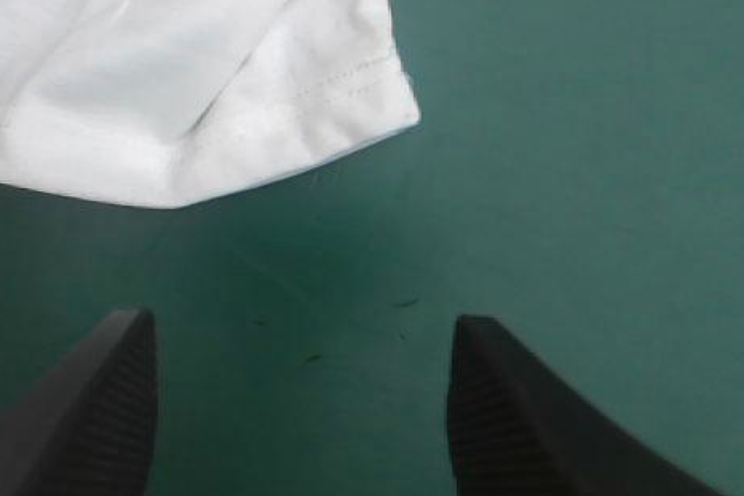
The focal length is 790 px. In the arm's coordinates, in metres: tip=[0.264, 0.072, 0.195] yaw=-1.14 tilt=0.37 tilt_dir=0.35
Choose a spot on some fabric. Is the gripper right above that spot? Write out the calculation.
Fabric: pixel (110, 8)
Where the gripper would land: (286, 271)
Gap right in the image ≈ -0.051 m
Gap up in the image ≈ 0.075 m
Image right, in the arm's axes = (cos(yaw), sin(yaw)) = (cos(-1.14), sin(-1.14)) = (0.418, -0.909)
Image up, in the arm's axes = (-sin(yaw), cos(yaw)) = (0.909, 0.418)
Move = gap right × image right + gap up × image up = -0.051 × (0.418, -0.909) + 0.075 × (0.909, 0.418) = (0.047, 0.078) m
New position = tip + move = (0.264, 0.072) + (0.047, 0.078) = (0.311, 0.150) m
Length of the move = √(0.047² + 0.078²) = 0.091 m
Lined up (within 0.02 m)? 0.091 ≥ 0.02, so no
